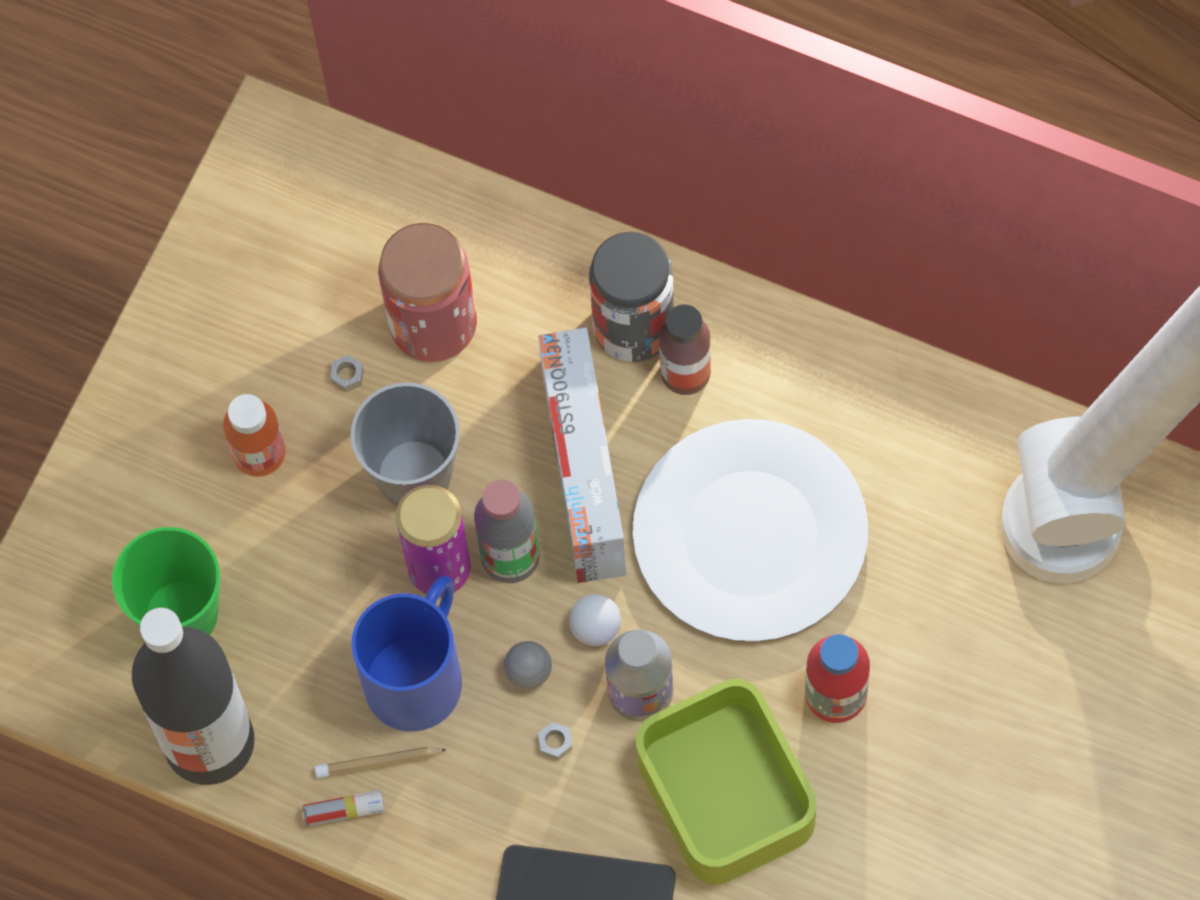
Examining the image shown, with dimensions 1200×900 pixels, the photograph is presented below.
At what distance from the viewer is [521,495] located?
3272 mm

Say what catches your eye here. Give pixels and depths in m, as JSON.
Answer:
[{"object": "pencil", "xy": [376, 761], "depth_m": 3.304}, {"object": "bin", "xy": [726, 781], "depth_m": 3.295}]

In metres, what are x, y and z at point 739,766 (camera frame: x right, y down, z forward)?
(0.114, 0.259, 3.299)

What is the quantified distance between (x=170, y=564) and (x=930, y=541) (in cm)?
63.3

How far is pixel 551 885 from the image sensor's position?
10.708 feet

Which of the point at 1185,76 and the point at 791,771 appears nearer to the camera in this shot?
the point at 791,771

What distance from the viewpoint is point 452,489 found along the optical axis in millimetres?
3396

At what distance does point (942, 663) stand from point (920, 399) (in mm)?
235

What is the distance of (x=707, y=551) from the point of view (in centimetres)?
336.5

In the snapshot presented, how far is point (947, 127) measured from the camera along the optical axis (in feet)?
10.930

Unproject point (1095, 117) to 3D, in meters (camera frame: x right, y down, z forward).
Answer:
(0.552, -0.370, 4.491)

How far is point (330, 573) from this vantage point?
11.066ft

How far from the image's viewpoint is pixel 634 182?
3.721 m

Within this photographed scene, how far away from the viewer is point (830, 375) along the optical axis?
342.2 cm

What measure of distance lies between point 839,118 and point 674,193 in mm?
330

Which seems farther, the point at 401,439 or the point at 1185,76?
the point at 1185,76

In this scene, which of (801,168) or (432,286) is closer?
(432,286)

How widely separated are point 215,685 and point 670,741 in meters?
0.401
